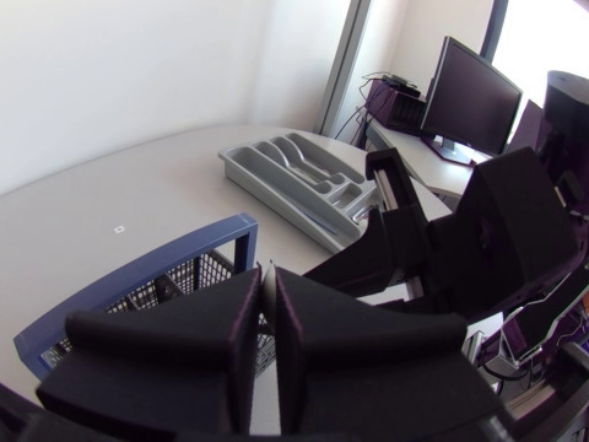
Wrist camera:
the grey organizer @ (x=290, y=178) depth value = 603 millimeters
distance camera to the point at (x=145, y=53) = 503 millimeters
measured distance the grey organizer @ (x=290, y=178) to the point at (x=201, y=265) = 334 millimeters
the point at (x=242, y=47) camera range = 729 millimeters
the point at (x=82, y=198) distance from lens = 443 millimeters
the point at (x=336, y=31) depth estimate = 1050 millimeters
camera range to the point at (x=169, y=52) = 554 millimeters
